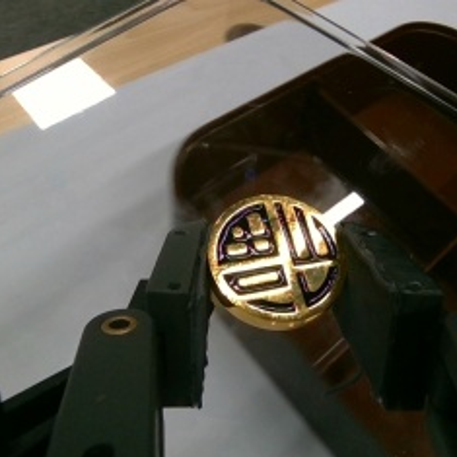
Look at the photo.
<question>will need to grip the dark raised emblem located at (273, 255), how wide is it</question>
<answer>roughly 2.9cm</answer>
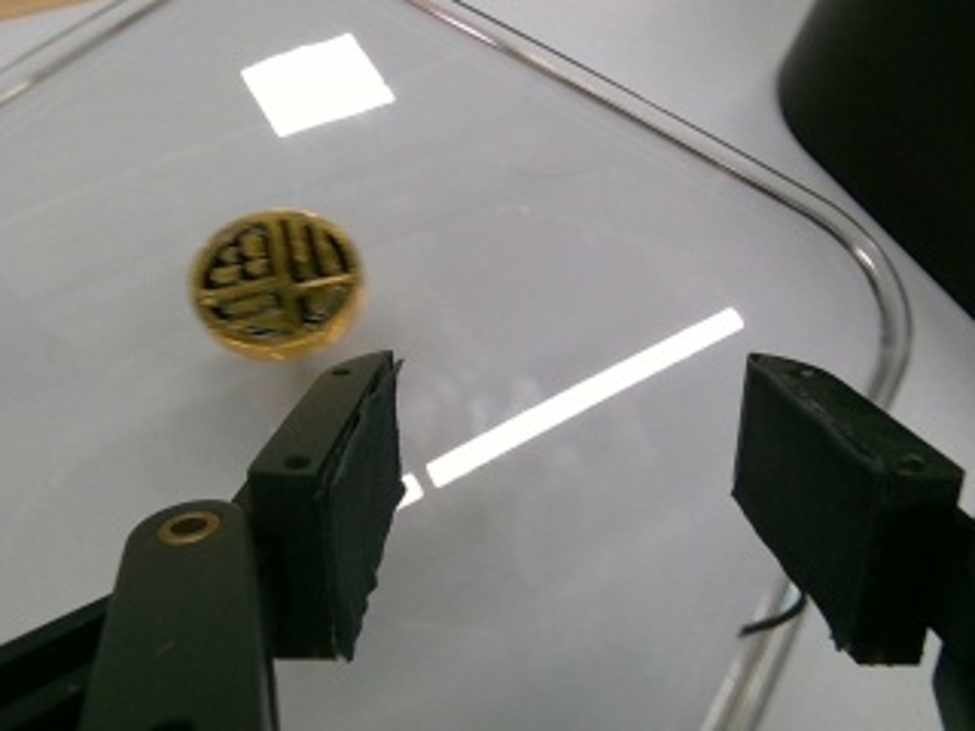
<question>will need to grip the round gold knob located at (278, 284), how wide is it</question>
<answer>roughly 3.4cm</answer>
